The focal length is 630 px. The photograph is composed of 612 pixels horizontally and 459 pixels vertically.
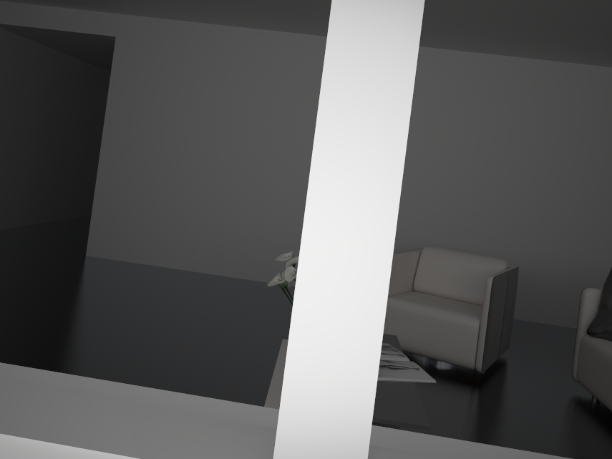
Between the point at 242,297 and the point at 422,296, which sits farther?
the point at 242,297

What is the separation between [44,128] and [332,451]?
27.0ft

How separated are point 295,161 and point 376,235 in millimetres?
5719

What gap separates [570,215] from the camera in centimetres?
607

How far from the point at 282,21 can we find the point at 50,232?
4010 mm

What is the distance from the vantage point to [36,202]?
8.08 metres

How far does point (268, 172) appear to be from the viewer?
246 inches

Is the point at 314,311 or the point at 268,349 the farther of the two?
the point at 268,349

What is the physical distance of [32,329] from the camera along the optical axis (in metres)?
3.93

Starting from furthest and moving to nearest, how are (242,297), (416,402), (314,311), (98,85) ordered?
(98,85) → (242,297) → (416,402) → (314,311)

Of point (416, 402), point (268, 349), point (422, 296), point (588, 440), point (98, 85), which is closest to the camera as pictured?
point (416, 402)

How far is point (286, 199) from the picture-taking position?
20.6 ft

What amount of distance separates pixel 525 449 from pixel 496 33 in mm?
3358

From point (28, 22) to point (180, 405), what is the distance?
653 cm

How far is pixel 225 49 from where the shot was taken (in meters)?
6.18

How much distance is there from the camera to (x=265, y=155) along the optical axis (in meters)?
6.24

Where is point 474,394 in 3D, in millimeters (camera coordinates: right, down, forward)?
(980, 954, 3846)

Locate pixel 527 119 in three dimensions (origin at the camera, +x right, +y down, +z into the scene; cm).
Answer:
(214, -106, 601)

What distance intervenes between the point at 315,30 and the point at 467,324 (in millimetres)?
3197

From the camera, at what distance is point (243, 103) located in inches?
245

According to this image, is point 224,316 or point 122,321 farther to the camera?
point 224,316

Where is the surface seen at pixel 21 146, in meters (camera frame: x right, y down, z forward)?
(-3.43, -0.99, 7.46)

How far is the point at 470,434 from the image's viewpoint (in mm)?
3254
